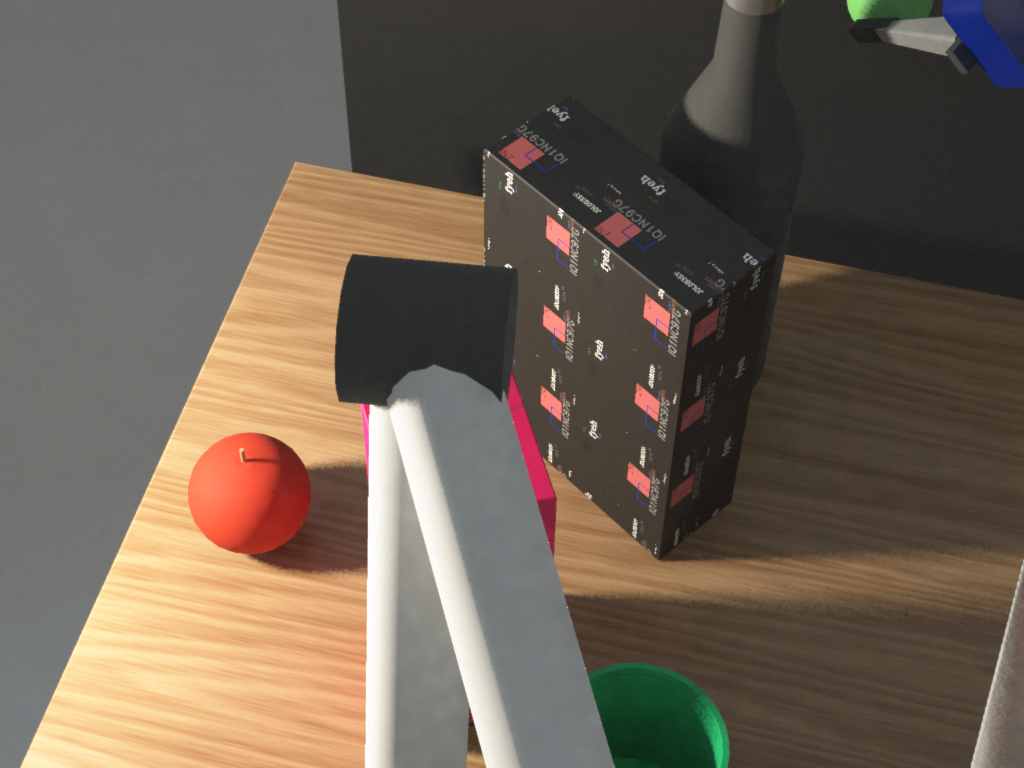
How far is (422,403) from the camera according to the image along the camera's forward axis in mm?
611

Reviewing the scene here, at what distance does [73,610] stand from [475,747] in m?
1.17

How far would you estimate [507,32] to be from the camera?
4.129 feet

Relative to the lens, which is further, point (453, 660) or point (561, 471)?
point (561, 471)

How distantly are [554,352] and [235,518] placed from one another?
0.635 feet

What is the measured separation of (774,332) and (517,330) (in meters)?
0.20

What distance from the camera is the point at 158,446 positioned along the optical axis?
2.16m

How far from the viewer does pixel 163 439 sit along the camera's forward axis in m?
2.17

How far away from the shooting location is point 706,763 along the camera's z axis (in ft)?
2.94

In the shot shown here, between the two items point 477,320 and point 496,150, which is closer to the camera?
point 477,320

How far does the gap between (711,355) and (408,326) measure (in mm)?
320

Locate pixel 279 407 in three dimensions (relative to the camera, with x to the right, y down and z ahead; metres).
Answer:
(-0.139, 0.014, 1.092)

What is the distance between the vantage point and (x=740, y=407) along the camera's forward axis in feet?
3.19

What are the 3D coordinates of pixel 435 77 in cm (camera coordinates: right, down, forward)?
(-5.5, -21.9, 130.9)

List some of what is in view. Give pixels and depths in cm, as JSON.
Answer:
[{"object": "box", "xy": [626, 320], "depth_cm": 90.6}]

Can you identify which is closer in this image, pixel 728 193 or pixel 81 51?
pixel 728 193

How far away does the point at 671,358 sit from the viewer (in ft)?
2.93

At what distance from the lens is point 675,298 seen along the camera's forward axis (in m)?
0.86
